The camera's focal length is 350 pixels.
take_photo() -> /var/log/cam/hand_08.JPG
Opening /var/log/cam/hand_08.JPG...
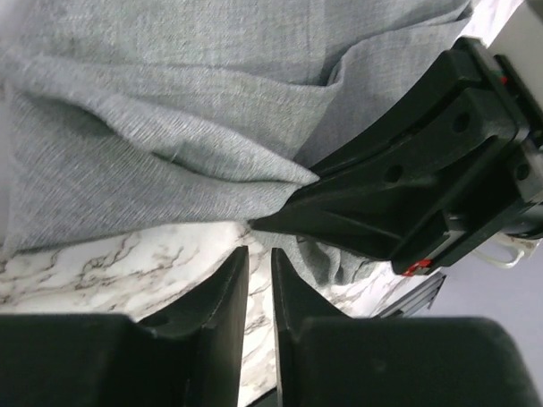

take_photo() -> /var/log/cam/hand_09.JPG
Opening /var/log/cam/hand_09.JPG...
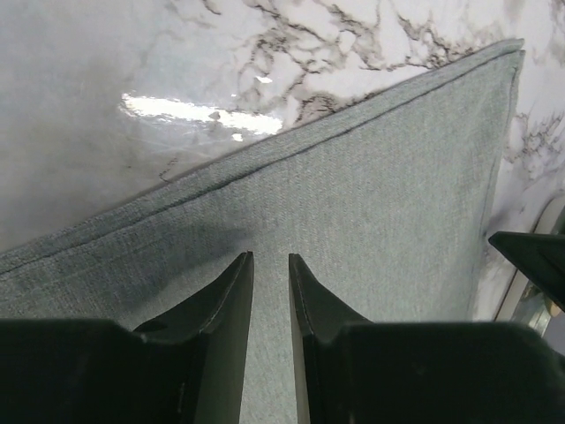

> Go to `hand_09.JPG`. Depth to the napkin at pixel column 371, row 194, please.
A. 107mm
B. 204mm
B.
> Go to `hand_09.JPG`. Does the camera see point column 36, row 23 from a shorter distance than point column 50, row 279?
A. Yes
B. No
A.
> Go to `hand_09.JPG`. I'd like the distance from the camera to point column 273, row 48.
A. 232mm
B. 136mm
B.
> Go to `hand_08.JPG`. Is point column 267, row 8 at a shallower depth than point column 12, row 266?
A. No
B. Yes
A.
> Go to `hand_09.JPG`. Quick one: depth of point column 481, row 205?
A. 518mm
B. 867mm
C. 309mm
C.
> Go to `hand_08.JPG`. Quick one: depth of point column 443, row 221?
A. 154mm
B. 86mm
A.
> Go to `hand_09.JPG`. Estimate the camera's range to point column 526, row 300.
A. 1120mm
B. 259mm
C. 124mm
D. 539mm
D.
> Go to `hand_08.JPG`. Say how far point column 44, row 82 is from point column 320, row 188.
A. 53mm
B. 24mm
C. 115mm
C.
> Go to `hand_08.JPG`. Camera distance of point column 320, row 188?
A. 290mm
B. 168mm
B.
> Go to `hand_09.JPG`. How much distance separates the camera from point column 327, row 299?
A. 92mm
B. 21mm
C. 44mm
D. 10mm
A.
